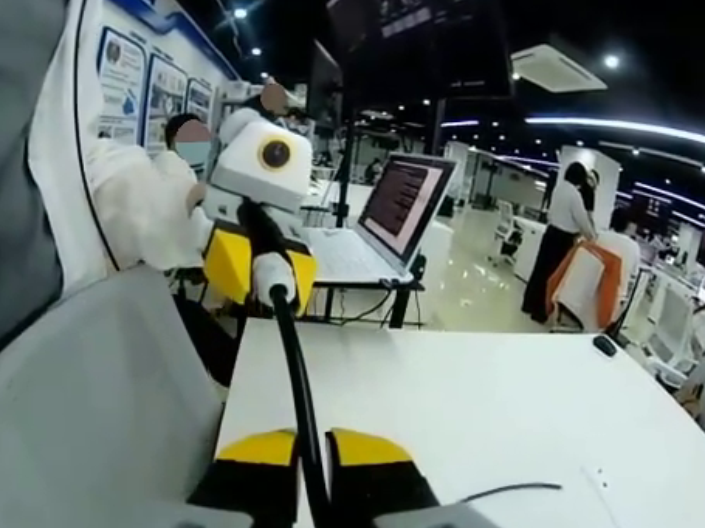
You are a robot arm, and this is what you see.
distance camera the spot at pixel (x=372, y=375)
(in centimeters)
56.1 cm.

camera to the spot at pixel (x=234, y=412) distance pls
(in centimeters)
41.4 cm.

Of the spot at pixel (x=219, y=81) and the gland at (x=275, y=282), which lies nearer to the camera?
The gland at (x=275, y=282).

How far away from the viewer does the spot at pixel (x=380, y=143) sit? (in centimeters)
450.5 cm.

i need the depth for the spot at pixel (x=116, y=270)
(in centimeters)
28.8 cm.

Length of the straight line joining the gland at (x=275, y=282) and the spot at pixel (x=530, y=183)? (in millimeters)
5945 mm.

